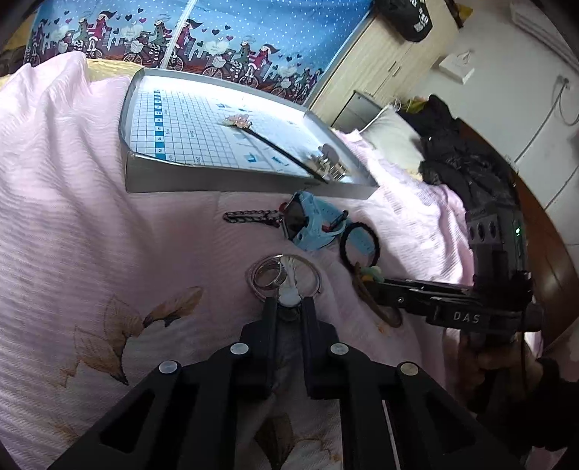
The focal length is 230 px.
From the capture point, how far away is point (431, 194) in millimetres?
597

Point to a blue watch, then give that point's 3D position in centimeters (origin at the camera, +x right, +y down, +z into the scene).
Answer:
(308,226), at (1.6, -0.7, 19.3)

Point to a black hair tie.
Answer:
(361, 243)

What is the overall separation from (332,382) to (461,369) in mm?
198

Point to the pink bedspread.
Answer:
(78, 217)

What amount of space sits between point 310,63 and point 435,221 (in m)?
0.96

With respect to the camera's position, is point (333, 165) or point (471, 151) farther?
point (471, 151)

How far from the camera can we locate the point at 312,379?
0.07m

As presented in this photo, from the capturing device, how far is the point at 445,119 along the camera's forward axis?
0.97 meters

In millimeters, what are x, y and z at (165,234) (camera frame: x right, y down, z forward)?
(-85, -1, 142)

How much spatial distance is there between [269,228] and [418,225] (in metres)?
0.33

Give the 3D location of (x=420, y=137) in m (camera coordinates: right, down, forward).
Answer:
(0.620, -0.467, 0.897)

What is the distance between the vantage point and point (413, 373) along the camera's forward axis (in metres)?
0.06

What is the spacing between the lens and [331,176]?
0.30 meters

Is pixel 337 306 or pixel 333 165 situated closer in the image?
pixel 337 306

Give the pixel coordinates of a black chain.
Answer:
(248, 217)

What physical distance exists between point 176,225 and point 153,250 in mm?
30

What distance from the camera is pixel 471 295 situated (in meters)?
0.15

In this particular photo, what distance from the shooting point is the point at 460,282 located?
1.099 ft

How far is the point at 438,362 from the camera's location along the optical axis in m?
0.17
